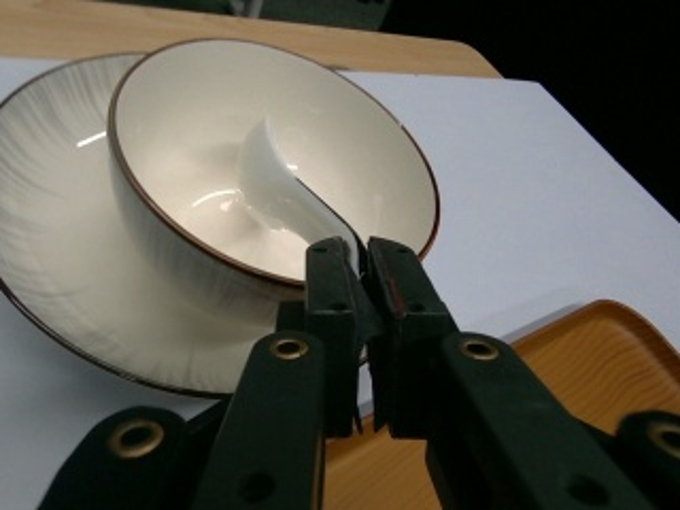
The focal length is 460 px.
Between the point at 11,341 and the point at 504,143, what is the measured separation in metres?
0.396

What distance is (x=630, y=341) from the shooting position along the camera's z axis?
35.0cm

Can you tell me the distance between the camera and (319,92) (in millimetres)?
202

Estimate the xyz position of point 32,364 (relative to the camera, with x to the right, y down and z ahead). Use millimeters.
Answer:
(-96, 34, 138)

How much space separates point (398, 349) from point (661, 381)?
354 mm

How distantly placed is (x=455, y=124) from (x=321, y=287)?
33.4 cm

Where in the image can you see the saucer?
[41, 213]

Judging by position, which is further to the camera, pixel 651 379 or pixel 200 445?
pixel 651 379

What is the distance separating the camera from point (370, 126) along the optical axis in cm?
20.2

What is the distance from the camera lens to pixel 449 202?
0.314m

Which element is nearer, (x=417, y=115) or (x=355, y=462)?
(x=355, y=462)

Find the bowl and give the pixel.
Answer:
(179, 139)

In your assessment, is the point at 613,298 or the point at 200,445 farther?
the point at 613,298

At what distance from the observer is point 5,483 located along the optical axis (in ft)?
0.393

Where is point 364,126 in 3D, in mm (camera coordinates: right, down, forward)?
(10, -56, 202)

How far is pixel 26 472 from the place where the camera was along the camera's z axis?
0.124m

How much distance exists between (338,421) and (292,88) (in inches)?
6.32

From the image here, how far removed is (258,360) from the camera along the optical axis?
67 mm

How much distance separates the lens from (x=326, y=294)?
0.085 metres
